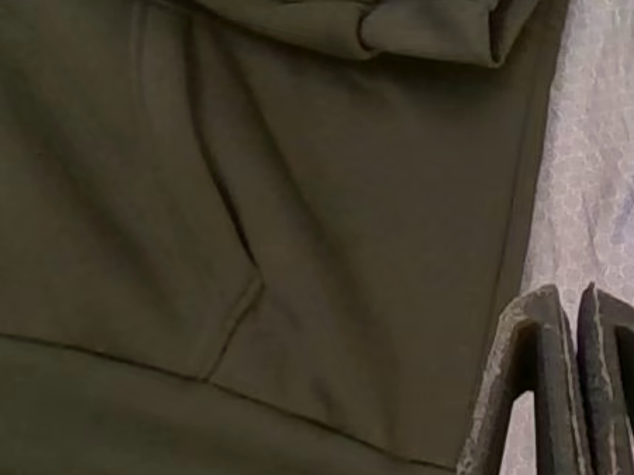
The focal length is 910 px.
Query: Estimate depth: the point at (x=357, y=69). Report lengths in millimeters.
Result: Maybe 406 millimeters.
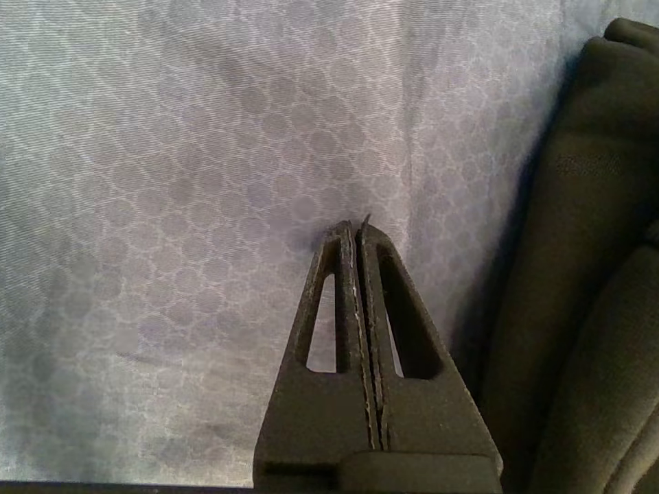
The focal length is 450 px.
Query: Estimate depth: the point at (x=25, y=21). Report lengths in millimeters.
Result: Maybe 90 millimeters.
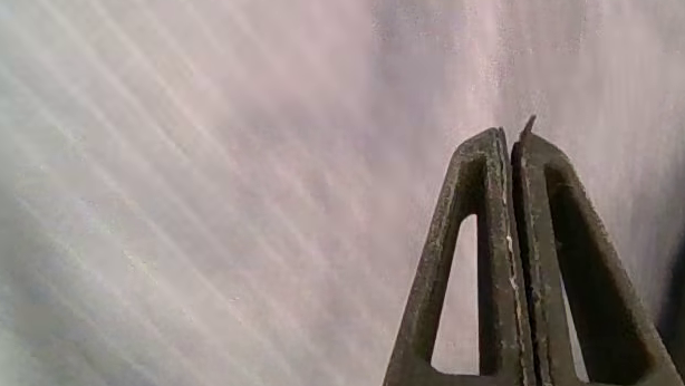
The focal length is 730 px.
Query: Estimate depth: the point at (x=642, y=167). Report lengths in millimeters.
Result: Maybe 197 millimeters.
